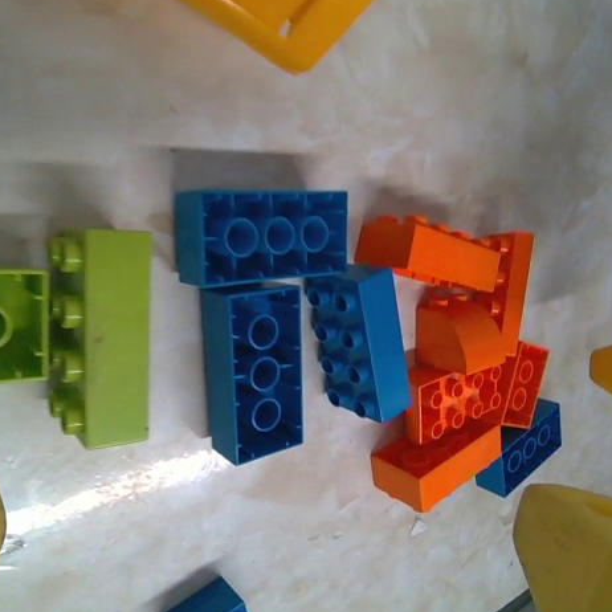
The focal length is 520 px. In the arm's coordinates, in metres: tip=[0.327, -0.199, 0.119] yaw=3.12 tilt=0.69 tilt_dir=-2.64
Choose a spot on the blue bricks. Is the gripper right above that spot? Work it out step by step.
Blue bricks: at (258, 371)
Spot straight below the gripper: (115, 405)
Gap right in the picture ≈ 0.062 m
Gap up in the picture ≈ -0.002 m
Picture right, in the arm's axes = (cos(yaw), sin(yaw)) = (cos(3.12), sin(3.12)) = (-1.000, 0.022)
Picture up, in the arm's axes = (-sin(yaw), cos(yaw)) = (-0.022, -1.000)
Move = gap right × picture right + gap up × picture up = 0.062 × (-1.000, 0.022) + (-0.002) × (-0.022, -1.000) = (-0.062, 0.003) m
Target = tip + move = (0.327, -0.199) + (-0.062, 0.003) = (0.265, -0.196) m
Distance to move = √((-0.062)² + 0.003²) = 0.062 m
Lined up (within 0.02 m)? 0.062 ≥ 0.02, so no
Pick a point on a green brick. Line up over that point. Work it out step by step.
Green brick: at (100, 335)
Spot straight below the gripper: (115, 405)
Gap right in the picture ≈ -0.004 m
Gap up in the picture ≈ 0.021 m
Picture right, in the arm's axes = (cos(yaw), sin(yaw)) = (cos(3.12), sin(3.12)) = (-1.000, 0.022)
Picture up, in the arm's axes = (-sin(yaw), cos(yaw)) = (-0.022, -1.000)
Move = gap right × picture right + gap up × picture up = -0.004 × (-1.000, 0.022) + 0.021 × (-0.022, -1.000) = (0.004, -0.021) m
Target = tip + move = (0.327, -0.199) + (0.004, -0.021) = (0.331, -0.220) m
Distance to move = √(0.004² + (-0.021)²) = 0.021 m
Lined up to begin with (within 0.02 m)? 0.021 ≥ 0.02, so no
